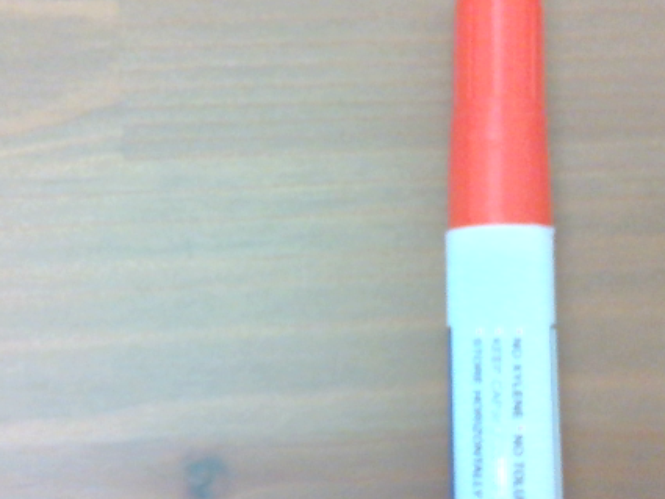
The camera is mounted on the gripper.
1. Q: distance between pixel (636, 247) and pixel (85, 251) (inches)? Round it.
3 inches
2. Give me the depth of pixel (564, 344). (Unit: inches) Round it.
6 inches
3. Depth reading at pixel (43, 363) (inches)? Round it.
6 inches
